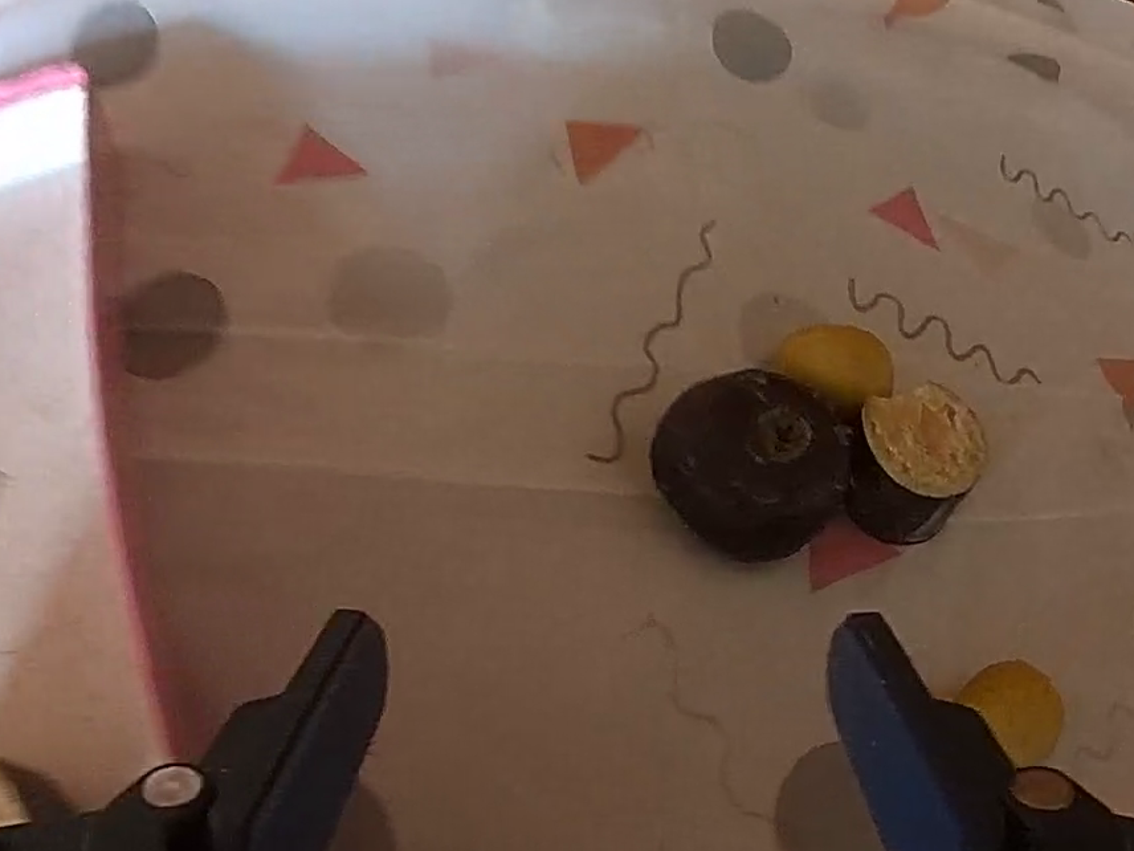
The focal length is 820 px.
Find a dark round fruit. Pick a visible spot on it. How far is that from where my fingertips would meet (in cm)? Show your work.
Where the fingertips would meet: at (605, 619), depth ≈ 13.1 cm
Dark round fruit: at (749, 455), depth ≈ 16.3 cm
Forward = object depth − fingertip depth = 16.3 − 13.1 = 3.2 cm
Right of the fingertips ≈ 2.9 cm
Down from the fingertips ≈ -2.5 cm
Total distance = √(forward² + right² + down²) = √(3.2² + 2.9² + (-2.5)²) = 5.0 cm
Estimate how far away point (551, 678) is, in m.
0.151
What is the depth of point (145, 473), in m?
0.151
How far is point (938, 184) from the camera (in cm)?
26.4
